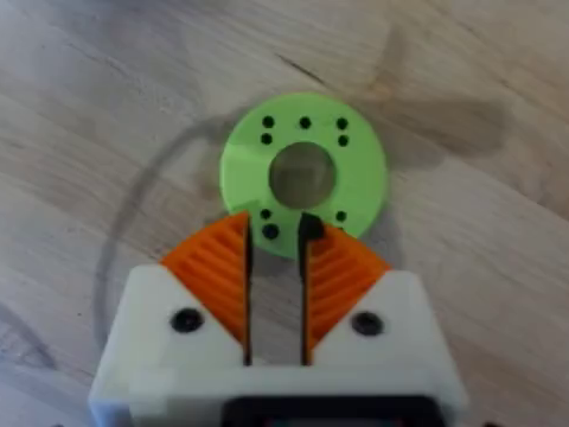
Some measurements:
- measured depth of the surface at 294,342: 0.259 m
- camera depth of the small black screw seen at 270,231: 0.235 m
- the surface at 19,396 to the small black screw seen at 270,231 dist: 0.184 m
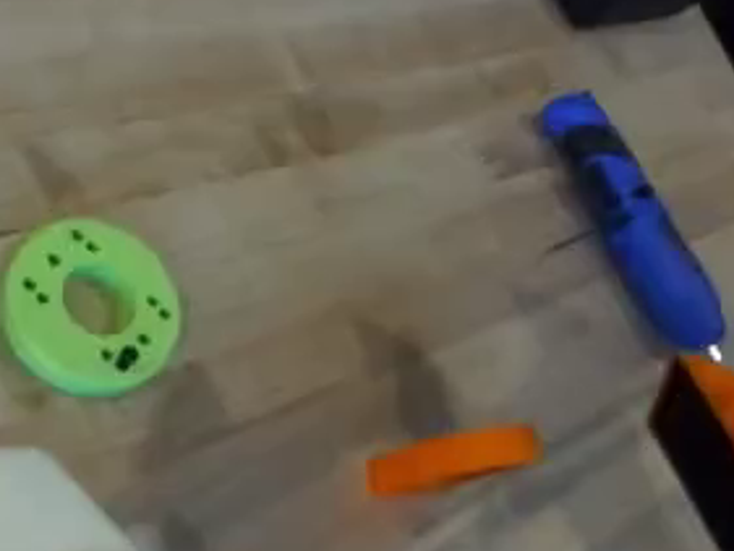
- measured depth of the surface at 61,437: 0.426 m
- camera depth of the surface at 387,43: 0.683 m
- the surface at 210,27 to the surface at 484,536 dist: 0.345 m
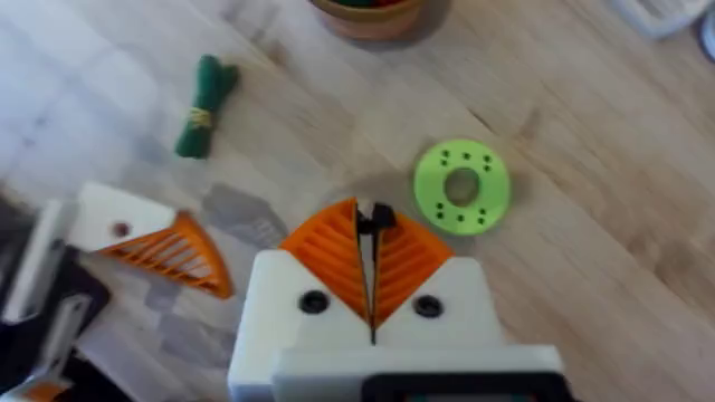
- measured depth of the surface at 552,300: 0.401 m
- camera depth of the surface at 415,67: 0.394 m
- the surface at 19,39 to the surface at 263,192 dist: 0.281 m
